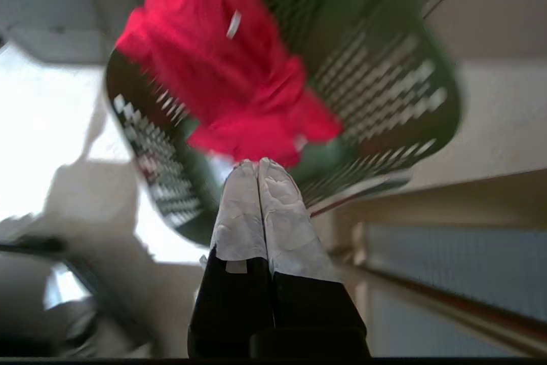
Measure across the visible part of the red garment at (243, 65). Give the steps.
Actual size ≈ 17.3 cm
Endpoints: (187, 108), (279, 39)
Size in pixels = √((279 - 187)² + (108 - 39)²) = 115 px
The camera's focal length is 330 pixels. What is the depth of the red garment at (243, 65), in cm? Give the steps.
Distance from the camera = focal length × actual size / size in pixels = 330 × 17.3 / 115 = 49.6 cm
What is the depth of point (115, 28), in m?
0.552
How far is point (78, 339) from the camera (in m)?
0.386
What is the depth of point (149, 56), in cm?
40.5
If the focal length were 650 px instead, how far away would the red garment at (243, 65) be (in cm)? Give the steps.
Distance from the camera = focal length × actual size / size in pixels = 650 × 17.3 / 115 = 97.8 cm
